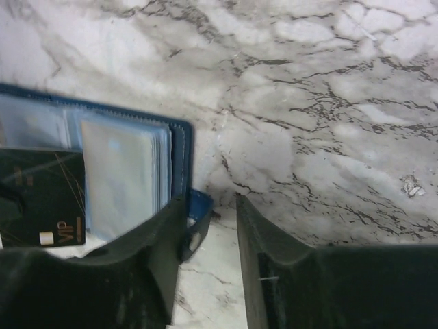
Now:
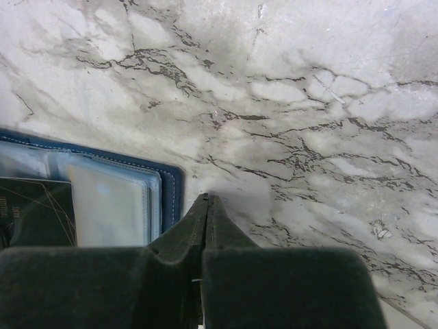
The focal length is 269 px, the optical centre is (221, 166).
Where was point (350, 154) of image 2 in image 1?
[380, 99]
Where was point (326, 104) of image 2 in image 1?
[355, 43]
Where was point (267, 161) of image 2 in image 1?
[290, 110]
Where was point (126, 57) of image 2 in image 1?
[149, 3]
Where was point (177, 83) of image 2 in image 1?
[199, 28]
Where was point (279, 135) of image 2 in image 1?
[303, 80]
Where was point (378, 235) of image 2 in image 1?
[409, 193]
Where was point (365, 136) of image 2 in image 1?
[398, 78]
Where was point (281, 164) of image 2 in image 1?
[304, 113]
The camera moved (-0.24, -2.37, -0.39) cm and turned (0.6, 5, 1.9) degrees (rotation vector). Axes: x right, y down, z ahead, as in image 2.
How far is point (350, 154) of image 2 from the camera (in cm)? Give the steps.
Match in image 1: (380, 99)
Lens distortion: small
Corrected for the turn = (380, 99) rotated by (-0.6, -5, -1.9) degrees = (347, 100)
Disparity in y = 100 - 154 = -54 px
Pixels from centre = 100 - 166 = -66 px
Depth = (focal length * move down - pixels from centre * move ahead) / disparity = (269 * (-2.37) - (-66) * (-0.39)) / (-54) = (-637.53 - 25.74) / (-54) = -663.27 / (-54) = 12.3 cm
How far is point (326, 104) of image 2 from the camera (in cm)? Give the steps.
Match in image 1: (355, 43)
Lens distortion: small
Corrected for the turn = (355, 43) rotated by (-0.6, -5, -1.9) degrees = (322, 47)
Disparity in y = 47 - 104 = -57 px
Pixels from centre = 47 - 166 = -119 px
Depth = (focal length * move down - pixels from centre * move ahead) / disparity = (269 * (-2.37) - (-119) * (-0.39)) / (-57) = (-637.53 - 46.41) / (-57) = -683.94 / (-57) = 12.0 cm
